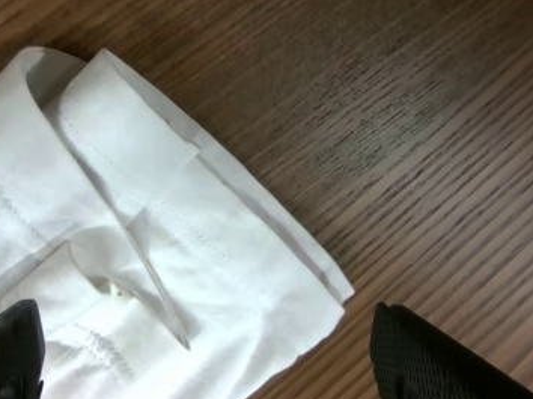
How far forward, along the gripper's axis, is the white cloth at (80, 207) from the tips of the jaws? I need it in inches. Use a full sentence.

Ignoring sideways offset, the white cloth at (80, 207) is ahead of the fingertips along the gripper's pointing direction by 2.3 in.

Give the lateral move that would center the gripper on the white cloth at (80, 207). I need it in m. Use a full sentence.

The arm's lateral step to align the jaws with the white cloth at (80, 207) is 0.043 m to the left.

